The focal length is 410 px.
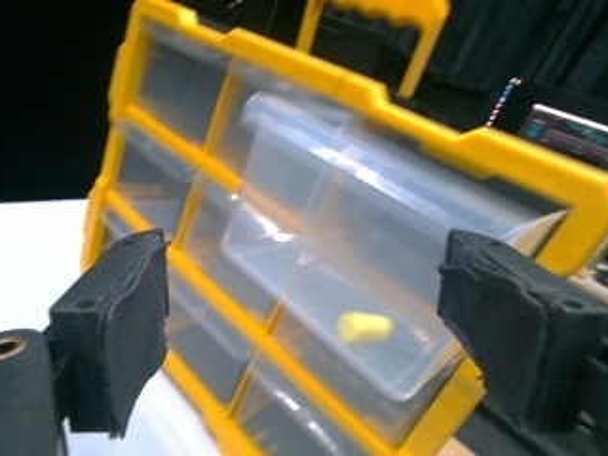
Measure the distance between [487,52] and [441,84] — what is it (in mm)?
421

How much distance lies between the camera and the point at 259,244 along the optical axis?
0.20m

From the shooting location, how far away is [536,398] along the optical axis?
2.96 inches

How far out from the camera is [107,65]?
102.7cm

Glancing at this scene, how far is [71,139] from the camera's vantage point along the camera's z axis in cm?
103.4

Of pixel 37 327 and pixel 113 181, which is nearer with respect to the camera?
pixel 37 327

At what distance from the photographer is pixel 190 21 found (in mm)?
330

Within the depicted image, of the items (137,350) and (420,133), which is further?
(420,133)

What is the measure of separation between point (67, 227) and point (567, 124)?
5.033 feet

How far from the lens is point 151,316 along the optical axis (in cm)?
8.4

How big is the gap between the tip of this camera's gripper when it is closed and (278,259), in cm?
8.2

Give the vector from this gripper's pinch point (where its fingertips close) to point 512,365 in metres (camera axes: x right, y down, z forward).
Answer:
(0.040, 0.019, -0.032)

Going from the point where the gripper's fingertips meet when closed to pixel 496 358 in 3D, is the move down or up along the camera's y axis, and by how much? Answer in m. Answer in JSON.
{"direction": "down", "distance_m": 0.019}

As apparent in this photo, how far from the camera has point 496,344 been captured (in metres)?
0.09

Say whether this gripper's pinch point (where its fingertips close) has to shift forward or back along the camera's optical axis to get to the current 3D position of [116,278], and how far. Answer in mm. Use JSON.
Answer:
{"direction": "back", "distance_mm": 39}

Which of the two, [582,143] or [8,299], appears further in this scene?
[582,143]

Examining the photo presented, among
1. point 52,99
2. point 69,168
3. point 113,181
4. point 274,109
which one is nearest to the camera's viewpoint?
point 274,109

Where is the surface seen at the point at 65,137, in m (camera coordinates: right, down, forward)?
(-0.621, -0.235, 1.023)

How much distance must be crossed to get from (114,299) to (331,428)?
255 millimetres

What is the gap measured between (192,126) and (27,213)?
335mm

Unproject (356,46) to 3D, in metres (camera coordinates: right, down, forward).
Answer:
(0.180, -0.637, 1.465)

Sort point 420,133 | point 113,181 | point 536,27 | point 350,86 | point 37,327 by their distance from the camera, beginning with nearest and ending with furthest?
point 420,133
point 350,86
point 37,327
point 113,181
point 536,27

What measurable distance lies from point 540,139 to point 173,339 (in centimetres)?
149.1

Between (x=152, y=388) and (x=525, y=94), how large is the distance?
61.97 inches

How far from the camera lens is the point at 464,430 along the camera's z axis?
0.54m

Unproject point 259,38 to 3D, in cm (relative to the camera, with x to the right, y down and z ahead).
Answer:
(-3.3, -13.6, 29.4)

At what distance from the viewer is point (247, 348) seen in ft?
1.05
